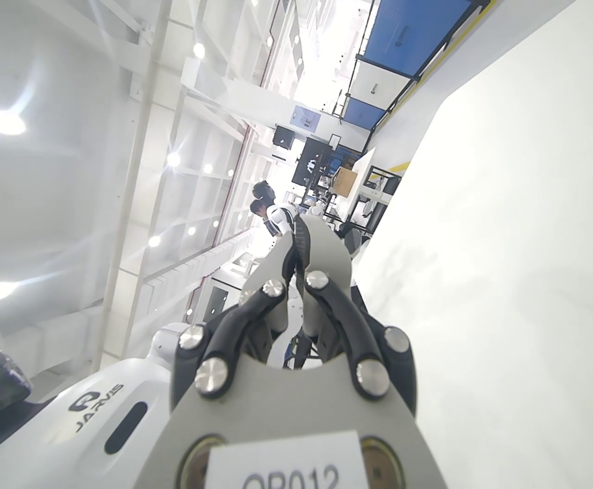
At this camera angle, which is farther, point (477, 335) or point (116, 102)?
point (116, 102)

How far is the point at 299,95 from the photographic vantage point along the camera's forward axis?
16.855ft

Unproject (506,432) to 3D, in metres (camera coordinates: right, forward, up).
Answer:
(0.173, 0.173, -0.167)

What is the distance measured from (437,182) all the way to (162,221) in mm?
4706

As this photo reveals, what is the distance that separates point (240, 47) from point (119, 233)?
4.389 metres

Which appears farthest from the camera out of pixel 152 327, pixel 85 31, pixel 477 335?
pixel 152 327

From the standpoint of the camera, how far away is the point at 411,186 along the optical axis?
0.554 metres

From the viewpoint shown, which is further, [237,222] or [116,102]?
[237,222]

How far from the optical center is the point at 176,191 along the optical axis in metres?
4.139

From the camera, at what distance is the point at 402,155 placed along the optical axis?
2424 millimetres

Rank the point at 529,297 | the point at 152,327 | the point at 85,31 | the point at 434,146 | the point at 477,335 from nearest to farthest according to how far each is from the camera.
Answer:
the point at 529,297 < the point at 477,335 < the point at 434,146 < the point at 85,31 < the point at 152,327

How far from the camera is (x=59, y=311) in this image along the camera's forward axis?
312.9cm

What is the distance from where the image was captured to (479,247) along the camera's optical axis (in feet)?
0.908

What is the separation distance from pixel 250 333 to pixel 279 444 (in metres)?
0.033

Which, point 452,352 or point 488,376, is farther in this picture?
point 452,352

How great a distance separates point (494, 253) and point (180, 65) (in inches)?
169.59

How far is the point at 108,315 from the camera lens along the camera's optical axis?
11.972 feet

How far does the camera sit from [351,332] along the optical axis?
0.068 meters

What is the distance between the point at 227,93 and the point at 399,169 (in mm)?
3326

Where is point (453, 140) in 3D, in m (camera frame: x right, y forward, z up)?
(0.322, 0.438, 0.196)

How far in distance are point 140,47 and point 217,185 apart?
2.715 metres

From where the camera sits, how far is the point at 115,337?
3708mm

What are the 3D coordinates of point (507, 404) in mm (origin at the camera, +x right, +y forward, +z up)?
(180, 181, -149)
